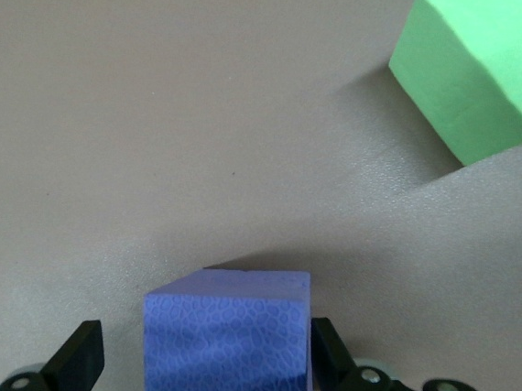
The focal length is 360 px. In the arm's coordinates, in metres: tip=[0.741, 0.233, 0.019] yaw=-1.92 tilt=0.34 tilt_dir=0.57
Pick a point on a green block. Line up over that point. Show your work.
Green block: at (467, 61)
Spot straight below the gripper: (207, 324)
Error right in the picture ≈ 0.101 m
Error up in the picture ≈ 0.096 m
Picture right, in the arm's axes = (cos(yaw), sin(yaw)) = (cos(-1.92), sin(-1.92)) = (-0.342, -0.940)
Picture up, in the arm's axes = (-sin(yaw), cos(yaw)) = (0.940, -0.342)
Move = error right × picture right + error up × picture up = 0.101 × (-0.342, -0.940) + 0.096 × (0.940, -0.342) = (0.056, -0.128) m
Target = tip + move = (0.741, 0.233) + (0.056, -0.128) = (0.797, 0.105) m
Distance to move = √(0.056² + (-0.128)²) = 0.140 m
Lined up already (within 0.02 m)? 0.140 ≥ 0.02, so no
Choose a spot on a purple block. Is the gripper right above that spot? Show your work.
Purple block: at (227, 342)
Spot straight below the gripper: (207, 324)
Error right in the picture ≈ 0.022 m
Error up in the picture ≈ 0.007 m, after correcting for the viewing angle (in raw pixels, the point is below the landing spot)
Picture right, in the arm's axes = (cos(yaw), sin(yaw)) = (cos(-1.92), sin(-1.92)) = (-0.342, -0.940)
Picture up, in the arm's axes = (-sin(yaw), cos(yaw)) = (0.940, -0.342)
Move = error right × picture right + error up × picture up = 0.022 × (-0.342, -0.940) + 0.007 × (0.940, -0.342) = (-0.001, -0.023) m
Target = tip + move = (0.741, 0.233) + (-0.001, -0.023) = (0.740, 0.210) m
Distance to move = √((-0.001)² + (-0.023)²) = 0.023 m
Lined up (within 0.02 m)? 0.023 ≥ 0.02, so no
